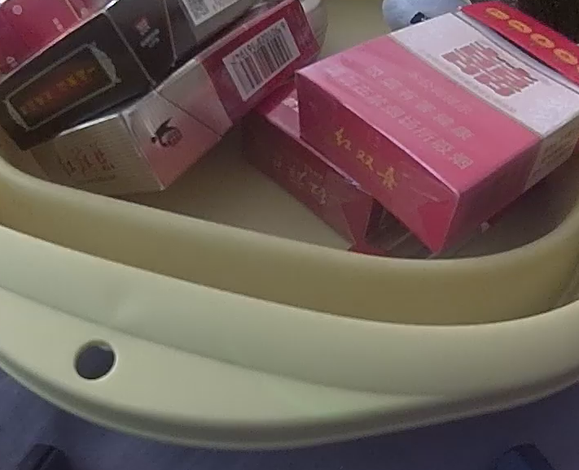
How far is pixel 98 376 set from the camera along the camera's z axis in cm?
7.4

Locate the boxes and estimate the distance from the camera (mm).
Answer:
(459,131), 100 mm

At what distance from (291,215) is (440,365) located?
0.230 feet

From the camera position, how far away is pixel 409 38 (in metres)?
0.119

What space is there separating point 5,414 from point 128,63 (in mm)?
88

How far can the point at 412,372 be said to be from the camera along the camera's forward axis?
0.071 meters

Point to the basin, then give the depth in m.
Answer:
[287,375], 0.072 m

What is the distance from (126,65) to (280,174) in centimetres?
5.0

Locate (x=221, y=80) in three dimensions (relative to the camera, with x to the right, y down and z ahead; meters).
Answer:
(-0.018, -0.042, 0.130)

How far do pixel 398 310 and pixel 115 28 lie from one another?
0.090 m

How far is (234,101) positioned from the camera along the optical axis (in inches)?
5.25

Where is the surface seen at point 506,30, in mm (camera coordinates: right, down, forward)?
(61, -60, 124)

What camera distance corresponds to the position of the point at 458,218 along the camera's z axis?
0.095 m

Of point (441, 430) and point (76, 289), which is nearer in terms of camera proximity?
point (76, 289)

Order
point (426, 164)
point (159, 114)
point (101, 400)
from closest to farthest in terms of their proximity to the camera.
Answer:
point (101, 400), point (426, 164), point (159, 114)

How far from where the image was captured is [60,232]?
0.095 metres

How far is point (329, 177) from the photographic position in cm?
12.1

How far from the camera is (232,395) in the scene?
71 millimetres

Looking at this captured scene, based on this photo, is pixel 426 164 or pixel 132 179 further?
pixel 132 179
